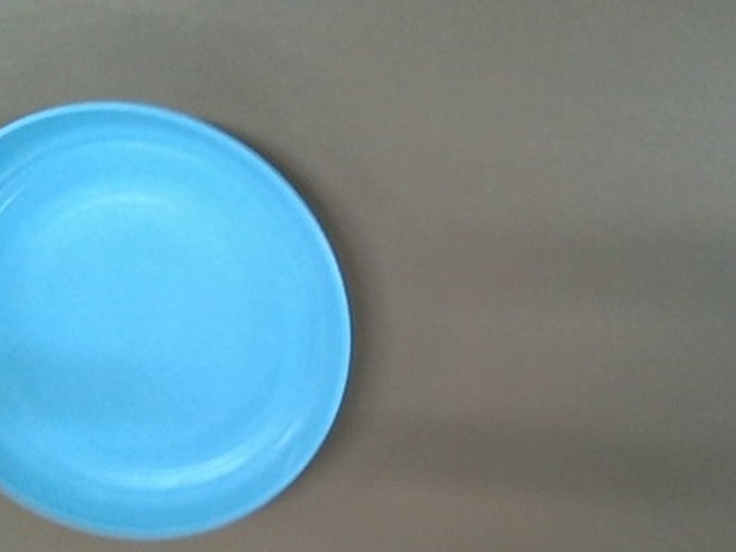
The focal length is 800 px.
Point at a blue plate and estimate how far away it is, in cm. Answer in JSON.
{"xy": [128, 328], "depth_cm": 37.0}
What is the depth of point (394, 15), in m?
0.329
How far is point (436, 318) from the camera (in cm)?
37.0
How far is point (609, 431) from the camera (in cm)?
38.5
